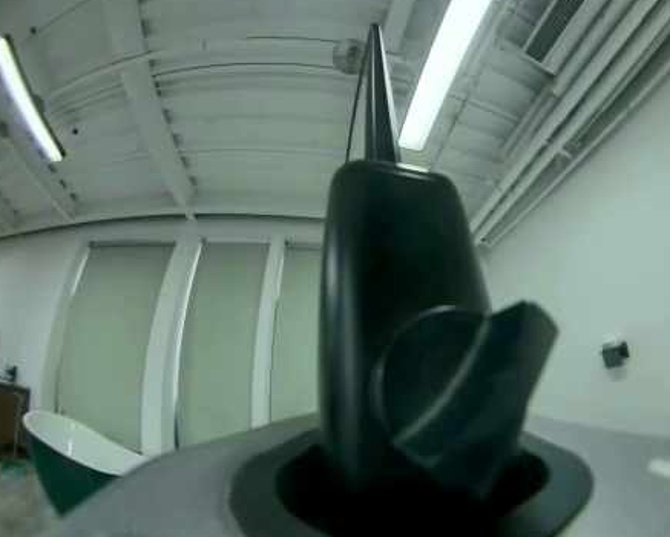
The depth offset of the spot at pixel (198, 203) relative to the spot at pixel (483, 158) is 56 cm.
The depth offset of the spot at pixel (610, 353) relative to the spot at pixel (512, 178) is -67 cm.
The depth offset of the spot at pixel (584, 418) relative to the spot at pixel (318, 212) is -139 cm.
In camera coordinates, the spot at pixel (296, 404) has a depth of 157 cm.
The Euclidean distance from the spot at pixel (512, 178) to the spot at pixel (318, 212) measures 163 cm.
